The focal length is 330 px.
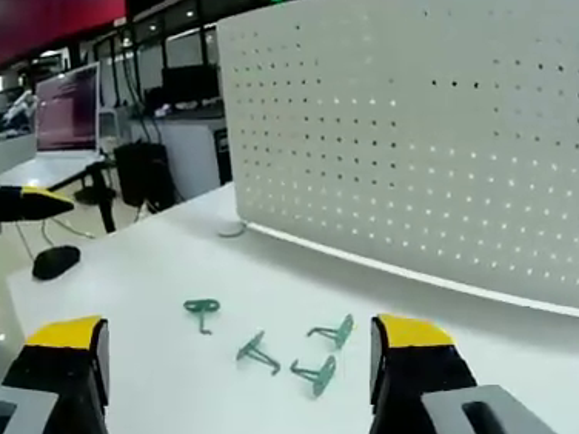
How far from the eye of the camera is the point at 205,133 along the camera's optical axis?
228.8 centimetres

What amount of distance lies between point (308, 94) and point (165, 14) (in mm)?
5078

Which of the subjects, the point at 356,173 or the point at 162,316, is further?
the point at 356,173

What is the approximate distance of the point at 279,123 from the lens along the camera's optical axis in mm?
469

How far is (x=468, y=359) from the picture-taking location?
0.284m

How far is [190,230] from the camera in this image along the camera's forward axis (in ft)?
1.962

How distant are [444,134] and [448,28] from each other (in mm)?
119

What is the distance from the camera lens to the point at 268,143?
497 mm

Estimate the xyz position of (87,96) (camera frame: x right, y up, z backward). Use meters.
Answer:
(-0.502, 0.293, -0.657)

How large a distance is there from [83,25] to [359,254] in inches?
27.59

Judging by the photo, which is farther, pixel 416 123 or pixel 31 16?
pixel 31 16

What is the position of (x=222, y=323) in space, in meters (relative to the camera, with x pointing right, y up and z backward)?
(-0.075, -0.129, -0.368)

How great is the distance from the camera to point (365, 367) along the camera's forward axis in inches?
11.83

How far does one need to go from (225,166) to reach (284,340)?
2203 millimetres

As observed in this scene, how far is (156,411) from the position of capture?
247 millimetres

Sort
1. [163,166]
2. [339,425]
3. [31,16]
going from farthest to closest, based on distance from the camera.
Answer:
1. [163,166]
2. [31,16]
3. [339,425]

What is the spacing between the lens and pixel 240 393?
276 mm

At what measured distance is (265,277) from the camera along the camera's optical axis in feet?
1.495

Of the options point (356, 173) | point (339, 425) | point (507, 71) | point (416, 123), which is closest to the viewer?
point (339, 425)

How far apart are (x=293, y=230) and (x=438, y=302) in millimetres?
261

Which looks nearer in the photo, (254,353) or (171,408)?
(171,408)

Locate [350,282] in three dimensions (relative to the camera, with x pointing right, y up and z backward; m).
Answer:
(0.084, -0.090, -0.433)

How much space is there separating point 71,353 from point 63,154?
0.863 metres
